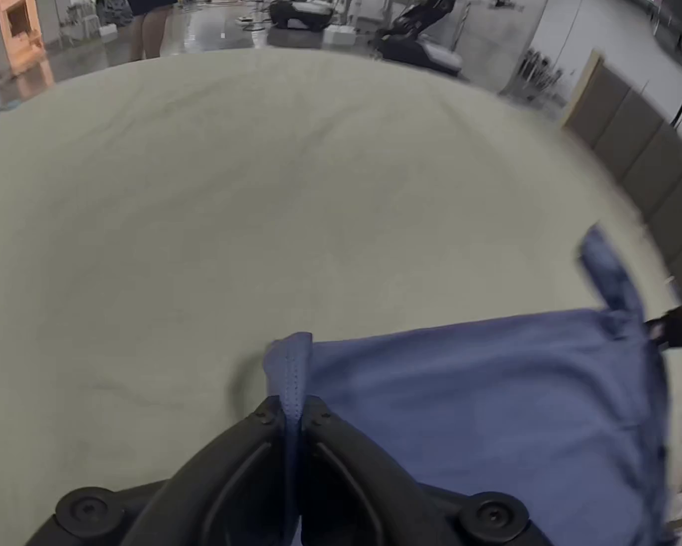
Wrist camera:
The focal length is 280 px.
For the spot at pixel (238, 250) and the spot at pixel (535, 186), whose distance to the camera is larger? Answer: The spot at pixel (535, 186).
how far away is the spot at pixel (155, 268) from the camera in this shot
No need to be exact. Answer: 0.15 m.
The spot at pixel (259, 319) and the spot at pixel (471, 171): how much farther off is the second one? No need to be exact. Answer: 0.16 m.
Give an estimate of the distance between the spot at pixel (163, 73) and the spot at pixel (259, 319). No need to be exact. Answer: 0.47 m.
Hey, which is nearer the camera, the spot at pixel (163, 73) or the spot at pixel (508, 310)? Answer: The spot at pixel (508, 310).
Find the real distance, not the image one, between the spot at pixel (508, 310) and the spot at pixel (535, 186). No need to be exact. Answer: 0.27 m.
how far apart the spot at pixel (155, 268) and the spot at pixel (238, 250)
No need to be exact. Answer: 0.05 m.
